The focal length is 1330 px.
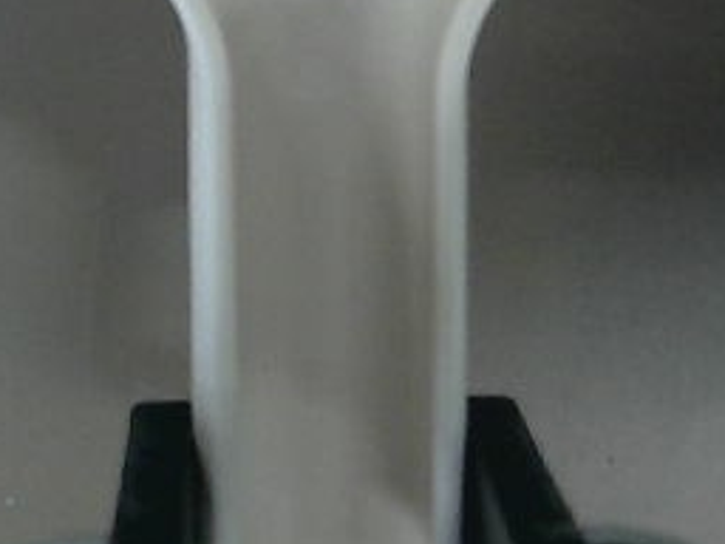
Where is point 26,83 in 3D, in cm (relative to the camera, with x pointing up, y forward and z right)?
(3.1, 21.7, -5.6)

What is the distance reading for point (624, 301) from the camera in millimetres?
244

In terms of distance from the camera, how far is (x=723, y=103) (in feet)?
0.76

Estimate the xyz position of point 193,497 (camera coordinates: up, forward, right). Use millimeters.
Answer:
(-24, 146, -18)

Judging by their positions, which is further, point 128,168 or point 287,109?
point 128,168

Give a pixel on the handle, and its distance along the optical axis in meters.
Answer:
(332, 321), 0.163 meters

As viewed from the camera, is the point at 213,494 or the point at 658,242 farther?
the point at 658,242

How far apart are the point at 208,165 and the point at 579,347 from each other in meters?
0.11

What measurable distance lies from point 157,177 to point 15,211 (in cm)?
2.5

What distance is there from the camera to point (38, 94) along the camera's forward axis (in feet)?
0.71

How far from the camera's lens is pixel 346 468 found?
6.53 inches

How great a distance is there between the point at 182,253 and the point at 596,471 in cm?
8.9

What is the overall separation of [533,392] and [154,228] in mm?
76

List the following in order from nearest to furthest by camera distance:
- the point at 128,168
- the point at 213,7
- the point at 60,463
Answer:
the point at 213,7 < the point at 128,168 < the point at 60,463

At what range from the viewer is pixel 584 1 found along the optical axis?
0.22 metres

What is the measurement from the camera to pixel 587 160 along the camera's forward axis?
0.764ft

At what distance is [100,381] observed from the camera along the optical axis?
0.24m

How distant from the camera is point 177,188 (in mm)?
227
